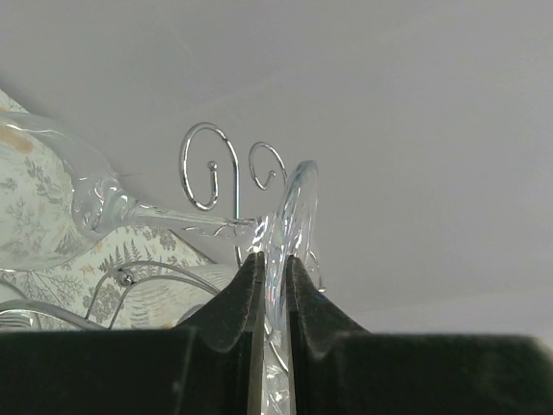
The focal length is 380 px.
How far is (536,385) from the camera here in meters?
0.030

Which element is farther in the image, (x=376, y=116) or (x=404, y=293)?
(x=404, y=293)

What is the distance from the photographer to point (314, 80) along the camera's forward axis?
485 millimetres

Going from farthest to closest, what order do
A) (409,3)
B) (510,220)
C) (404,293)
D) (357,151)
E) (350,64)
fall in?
(404,293), (510,220), (357,151), (350,64), (409,3)

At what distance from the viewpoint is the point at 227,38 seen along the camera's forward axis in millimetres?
439

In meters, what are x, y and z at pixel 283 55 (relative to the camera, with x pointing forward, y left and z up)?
(0.457, -0.009, 0.183)

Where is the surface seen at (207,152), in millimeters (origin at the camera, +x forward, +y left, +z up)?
(587, 106, 85)

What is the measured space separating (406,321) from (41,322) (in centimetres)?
89.1

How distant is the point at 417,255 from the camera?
2.753 ft

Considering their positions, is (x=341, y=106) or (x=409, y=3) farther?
(x=341, y=106)

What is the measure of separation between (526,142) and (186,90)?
50.4 cm

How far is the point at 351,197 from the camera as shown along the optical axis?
0.682 m

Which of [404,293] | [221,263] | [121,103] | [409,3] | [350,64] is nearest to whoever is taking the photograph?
[409,3]

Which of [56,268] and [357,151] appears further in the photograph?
[357,151]

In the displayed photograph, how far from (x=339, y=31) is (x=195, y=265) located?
525 millimetres

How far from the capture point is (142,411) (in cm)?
2.9

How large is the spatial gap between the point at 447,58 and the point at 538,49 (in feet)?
0.344

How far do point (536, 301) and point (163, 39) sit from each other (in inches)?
39.56

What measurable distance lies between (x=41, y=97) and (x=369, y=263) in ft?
2.305

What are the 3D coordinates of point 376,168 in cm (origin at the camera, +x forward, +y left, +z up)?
(61.8, -16.3, 6.3)

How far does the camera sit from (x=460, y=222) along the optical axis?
734 millimetres

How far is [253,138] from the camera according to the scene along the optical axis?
56.4 centimetres

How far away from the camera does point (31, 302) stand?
421 mm
